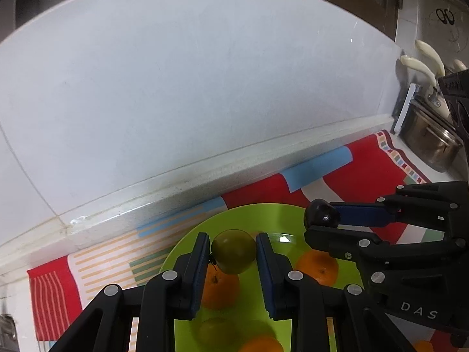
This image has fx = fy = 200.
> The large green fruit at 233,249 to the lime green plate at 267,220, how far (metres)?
about 0.109 m
